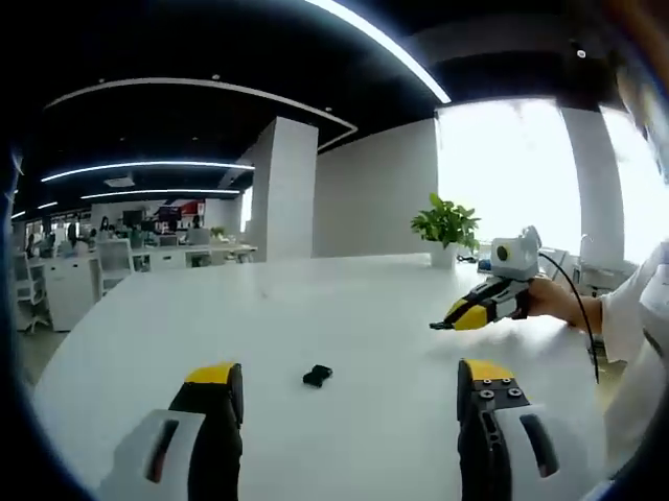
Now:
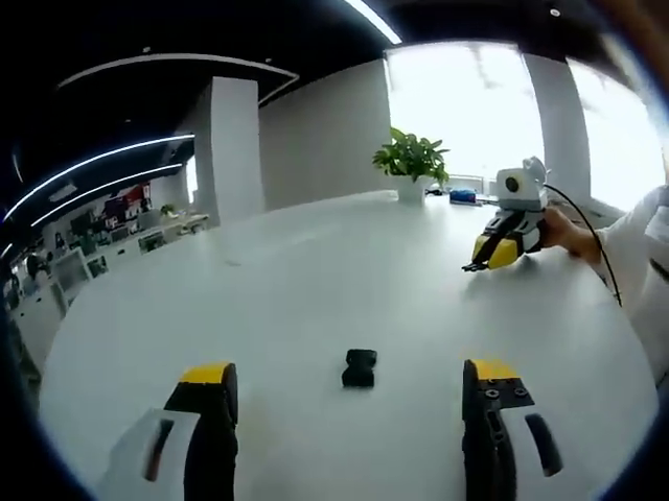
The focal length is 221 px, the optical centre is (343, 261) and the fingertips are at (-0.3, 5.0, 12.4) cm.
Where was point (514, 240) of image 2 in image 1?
[485, 307]
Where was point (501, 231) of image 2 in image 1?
[480, 297]
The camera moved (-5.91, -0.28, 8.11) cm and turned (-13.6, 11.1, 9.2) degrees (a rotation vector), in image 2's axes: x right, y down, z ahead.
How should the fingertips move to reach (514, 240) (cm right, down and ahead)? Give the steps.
In image 1: (485, 307)
Lens distortion: too large to triangulate
Depth by eye ~ 20.5 cm
Right of the camera ~ 20.4 cm
Down from the camera ~ -2.5 cm
Offset = (right, down, depth) - fingertips = (20.4, -2.5, 20.5) - (-0.3, 5.0, 12.4) = (20.7, -7.5, 8.1) cm
Would closing now pinch that exact spot? no
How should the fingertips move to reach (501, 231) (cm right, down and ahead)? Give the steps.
In image 1: (480, 297)
Lens distortion: too large to triangulate
Depth by eye ~ 24.3 cm
Right of the camera ~ 21.4 cm
Down from the camera ~ -4.2 cm
Offset = (right, down, depth) - fingertips = (21.4, -4.2, 24.3) - (-0.3, 5.0, 12.4) = (21.7, -9.2, 11.9) cm
Would closing now pinch that exact spot? no
